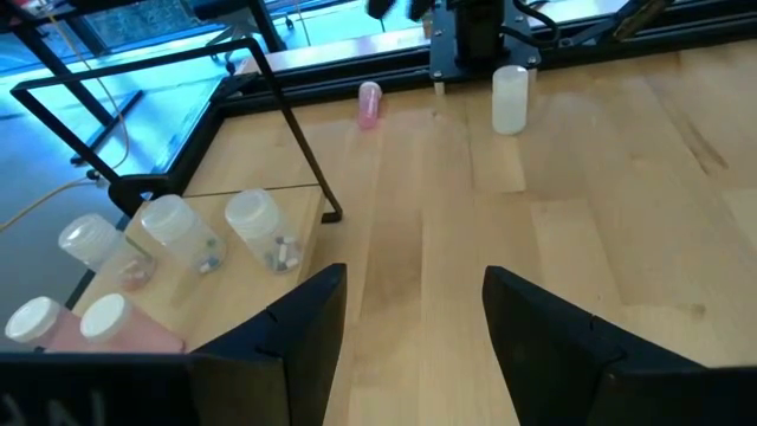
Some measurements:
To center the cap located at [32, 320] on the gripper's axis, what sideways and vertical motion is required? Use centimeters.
Left: 21.8 cm, down: 7.9 cm
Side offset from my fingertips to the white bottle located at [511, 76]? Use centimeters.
Right: 10.9 cm
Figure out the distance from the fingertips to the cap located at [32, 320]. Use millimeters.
250 mm
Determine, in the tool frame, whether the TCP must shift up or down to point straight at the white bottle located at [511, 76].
Up
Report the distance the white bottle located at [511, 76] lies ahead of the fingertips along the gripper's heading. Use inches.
11.0 in
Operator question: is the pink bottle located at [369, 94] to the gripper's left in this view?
Yes
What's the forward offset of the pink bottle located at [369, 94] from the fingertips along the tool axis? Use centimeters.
39.4 cm
